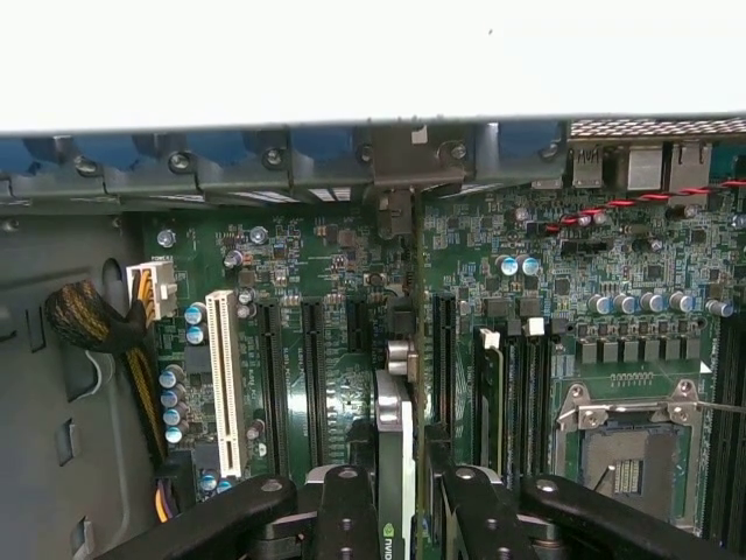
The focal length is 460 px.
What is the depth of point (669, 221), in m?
0.218
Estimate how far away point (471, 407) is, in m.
0.225
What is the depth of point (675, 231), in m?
0.219
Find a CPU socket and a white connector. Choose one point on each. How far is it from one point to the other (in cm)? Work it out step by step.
CPU socket: pixel (630, 448), depth ~ 23.1 cm
White connector: pixel (224, 386), depth ~ 20.7 cm
Difference across the image ~ 20.2 cm
Depth difference = 23.1 - 20.7 = 2.4 cm
Straight-line distance = sqrt(difference across the image**2 + depth difference**2) = sqrt(20.2**2 + 2.4**2) = 20.3 cm
